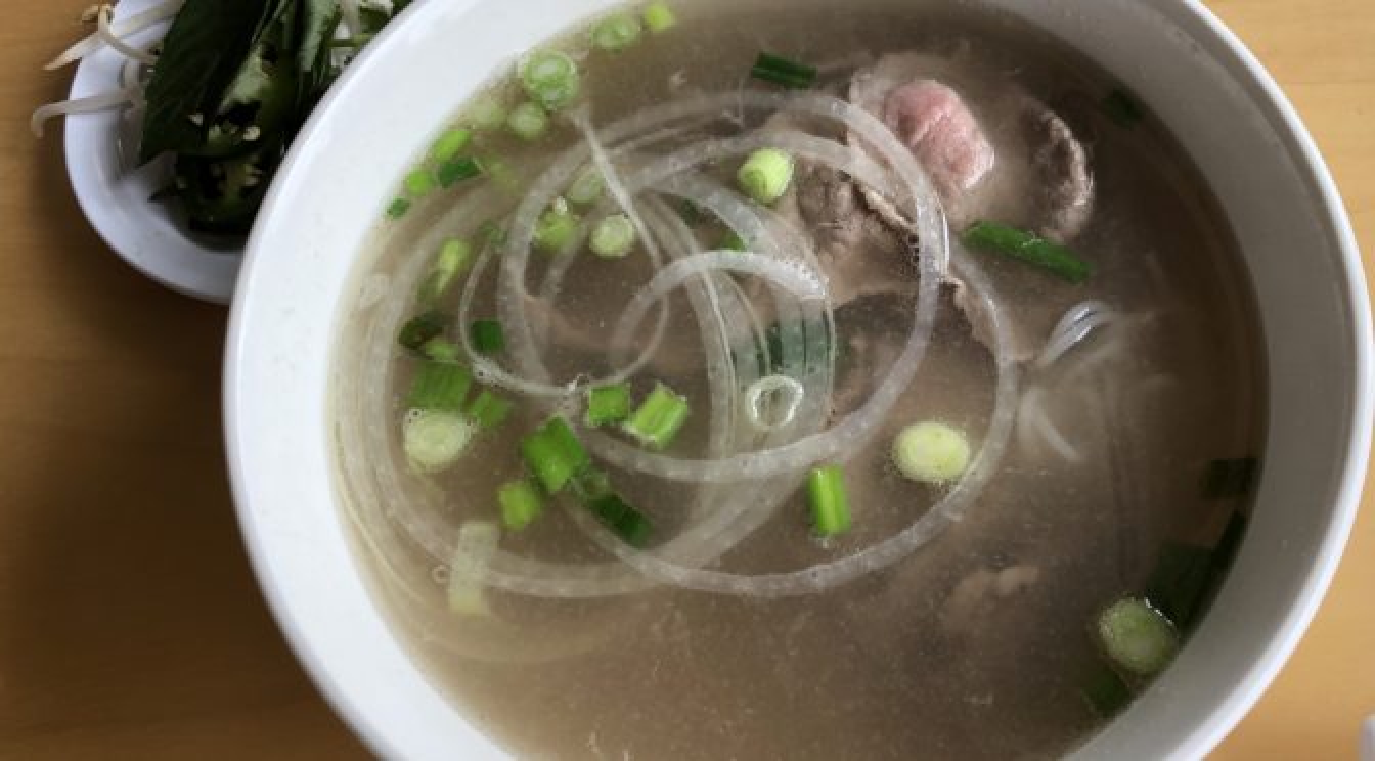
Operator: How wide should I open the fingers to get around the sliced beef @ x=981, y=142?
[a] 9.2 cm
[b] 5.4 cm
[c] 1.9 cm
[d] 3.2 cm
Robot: [d] 3.2 cm
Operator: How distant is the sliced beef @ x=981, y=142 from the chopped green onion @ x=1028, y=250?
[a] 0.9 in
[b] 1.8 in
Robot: [a] 0.9 in
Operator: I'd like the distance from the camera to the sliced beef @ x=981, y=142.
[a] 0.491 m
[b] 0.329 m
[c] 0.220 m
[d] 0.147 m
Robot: [b] 0.329 m
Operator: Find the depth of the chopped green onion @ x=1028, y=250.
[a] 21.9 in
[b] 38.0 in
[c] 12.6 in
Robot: [c] 12.6 in
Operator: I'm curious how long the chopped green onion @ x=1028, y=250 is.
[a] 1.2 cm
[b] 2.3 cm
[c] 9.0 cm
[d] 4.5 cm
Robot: [b] 2.3 cm
